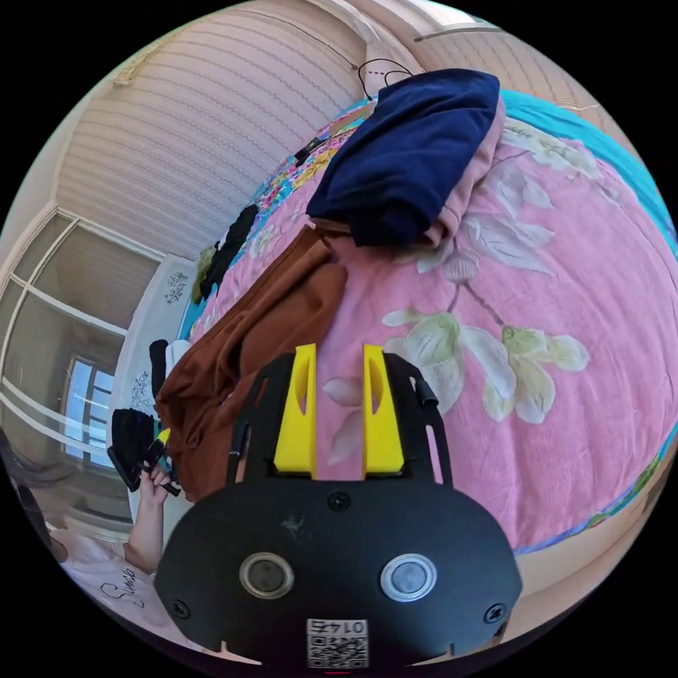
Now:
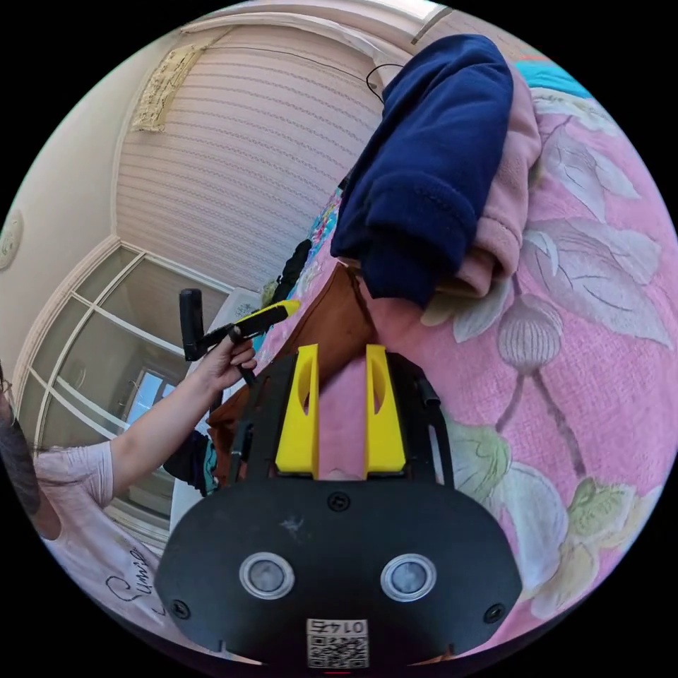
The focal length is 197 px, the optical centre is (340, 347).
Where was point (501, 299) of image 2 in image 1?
[445, 249]
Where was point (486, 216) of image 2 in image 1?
[444, 206]
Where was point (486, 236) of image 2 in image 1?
[443, 216]
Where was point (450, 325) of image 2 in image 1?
[415, 263]
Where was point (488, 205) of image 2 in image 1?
[447, 201]
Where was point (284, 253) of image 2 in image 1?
[224, 219]
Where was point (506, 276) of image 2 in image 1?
[450, 237]
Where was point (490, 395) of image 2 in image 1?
[442, 296]
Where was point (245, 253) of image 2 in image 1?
[182, 218]
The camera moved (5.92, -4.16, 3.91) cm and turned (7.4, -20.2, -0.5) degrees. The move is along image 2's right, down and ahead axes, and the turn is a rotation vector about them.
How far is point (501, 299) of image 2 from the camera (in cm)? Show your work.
In image 1: (445, 249)
Lens distortion: too large to triangulate
Depth ≈ 7.1 cm
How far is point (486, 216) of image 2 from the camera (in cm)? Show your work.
In image 1: (444, 206)
Lens distortion: too large to triangulate
Depth ≈ 5.1 cm
